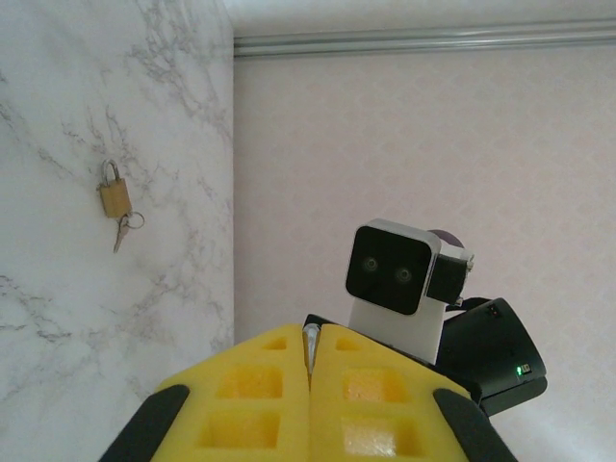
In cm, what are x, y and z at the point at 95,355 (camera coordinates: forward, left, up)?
(26.6, 15.0, -9.0)

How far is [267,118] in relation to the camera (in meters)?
0.763

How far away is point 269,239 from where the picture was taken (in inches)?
29.19

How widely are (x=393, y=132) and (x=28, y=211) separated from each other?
662mm

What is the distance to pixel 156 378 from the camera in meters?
0.361

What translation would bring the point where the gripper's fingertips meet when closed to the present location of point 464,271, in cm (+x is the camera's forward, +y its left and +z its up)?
(8.9, -7.6, 0.9)

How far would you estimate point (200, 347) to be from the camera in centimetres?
49.2

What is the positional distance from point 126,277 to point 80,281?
0.196ft

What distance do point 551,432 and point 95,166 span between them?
34.01 inches

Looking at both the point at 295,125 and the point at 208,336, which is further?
the point at 295,125

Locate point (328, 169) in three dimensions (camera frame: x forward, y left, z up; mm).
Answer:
(750, -44, 118)

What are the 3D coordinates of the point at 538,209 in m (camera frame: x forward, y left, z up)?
(0.731, -0.453, 0.039)

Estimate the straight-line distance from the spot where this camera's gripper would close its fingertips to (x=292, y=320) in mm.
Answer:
651

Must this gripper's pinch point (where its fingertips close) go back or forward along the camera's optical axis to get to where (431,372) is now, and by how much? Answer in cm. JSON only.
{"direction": "back", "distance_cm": 2.6}

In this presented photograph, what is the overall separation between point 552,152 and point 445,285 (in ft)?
2.340

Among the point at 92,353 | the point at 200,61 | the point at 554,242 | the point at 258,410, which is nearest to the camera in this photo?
the point at 258,410

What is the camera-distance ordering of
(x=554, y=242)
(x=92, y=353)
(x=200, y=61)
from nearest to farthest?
(x=92, y=353)
(x=200, y=61)
(x=554, y=242)

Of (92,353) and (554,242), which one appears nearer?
(92,353)

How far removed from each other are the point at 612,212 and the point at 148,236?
831 millimetres

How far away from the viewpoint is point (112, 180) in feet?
0.951

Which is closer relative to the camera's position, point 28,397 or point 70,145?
point 28,397

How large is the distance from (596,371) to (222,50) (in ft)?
2.962

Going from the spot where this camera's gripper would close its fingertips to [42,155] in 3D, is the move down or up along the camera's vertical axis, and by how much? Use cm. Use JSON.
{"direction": "up", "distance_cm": 7.3}

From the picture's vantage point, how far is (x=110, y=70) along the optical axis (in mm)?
293

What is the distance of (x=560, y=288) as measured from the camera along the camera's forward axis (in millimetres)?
719

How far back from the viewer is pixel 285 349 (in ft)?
0.256

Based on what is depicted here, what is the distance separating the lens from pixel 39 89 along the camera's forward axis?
0.219 metres
